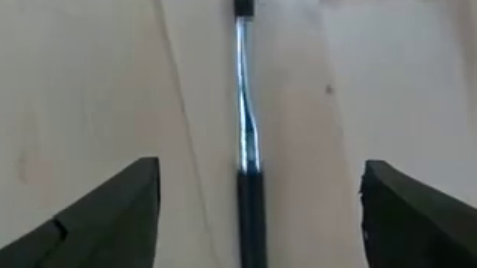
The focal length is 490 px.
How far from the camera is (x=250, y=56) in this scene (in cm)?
14.2

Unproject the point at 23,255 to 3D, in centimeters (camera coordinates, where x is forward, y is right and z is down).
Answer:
(6.3, -2.8, 1.6)

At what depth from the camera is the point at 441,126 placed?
152mm

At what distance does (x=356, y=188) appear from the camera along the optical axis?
153mm

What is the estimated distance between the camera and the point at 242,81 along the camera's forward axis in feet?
0.469

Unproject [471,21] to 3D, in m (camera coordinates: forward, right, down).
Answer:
(0.146, 0.069, -0.033)

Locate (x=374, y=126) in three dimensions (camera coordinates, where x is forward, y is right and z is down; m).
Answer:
(0.150, 0.041, -0.003)

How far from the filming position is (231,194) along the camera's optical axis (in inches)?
5.88

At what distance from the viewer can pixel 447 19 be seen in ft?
0.477

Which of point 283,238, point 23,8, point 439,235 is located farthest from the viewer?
point 283,238

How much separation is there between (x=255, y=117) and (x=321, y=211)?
36mm

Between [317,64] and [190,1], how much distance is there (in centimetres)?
4.1

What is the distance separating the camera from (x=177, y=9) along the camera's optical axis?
0.137 meters

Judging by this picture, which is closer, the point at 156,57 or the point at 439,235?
the point at 439,235

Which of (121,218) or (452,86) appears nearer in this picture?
(121,218)

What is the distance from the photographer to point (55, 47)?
0.136 m

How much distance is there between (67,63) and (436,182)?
0.116 metres

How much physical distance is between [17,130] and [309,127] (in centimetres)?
8.6

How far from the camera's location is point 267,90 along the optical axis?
144 millimetres

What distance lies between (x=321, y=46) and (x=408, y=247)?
7.4 centimetres

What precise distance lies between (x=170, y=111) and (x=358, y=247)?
72 mm

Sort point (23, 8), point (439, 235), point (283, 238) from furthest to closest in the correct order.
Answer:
point (283, 238)
point (23, 8)
point (439, 235)

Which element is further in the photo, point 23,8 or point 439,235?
point 23,8
